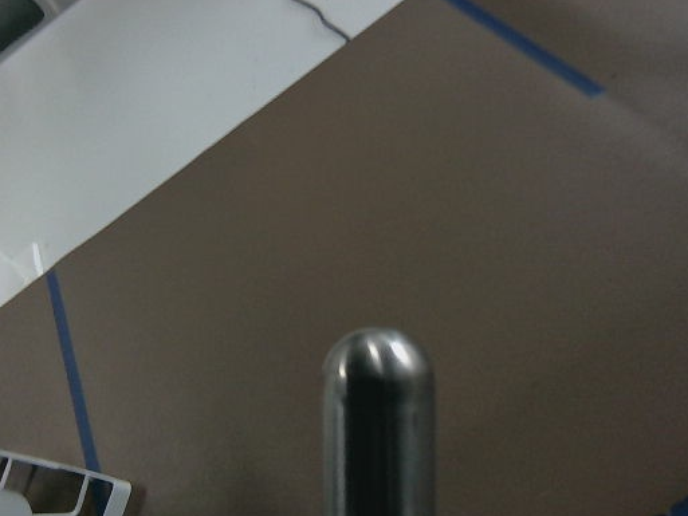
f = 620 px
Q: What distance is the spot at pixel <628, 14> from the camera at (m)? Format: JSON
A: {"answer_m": 0.406}
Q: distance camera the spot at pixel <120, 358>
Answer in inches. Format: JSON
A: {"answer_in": 17.7}
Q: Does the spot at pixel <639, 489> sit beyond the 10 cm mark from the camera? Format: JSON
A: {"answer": true}
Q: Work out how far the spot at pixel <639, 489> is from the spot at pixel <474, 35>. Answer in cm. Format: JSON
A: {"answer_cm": 32.3}
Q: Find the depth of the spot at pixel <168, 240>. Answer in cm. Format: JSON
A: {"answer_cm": 49.2}
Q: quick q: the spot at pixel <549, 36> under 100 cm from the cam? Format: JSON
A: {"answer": true}
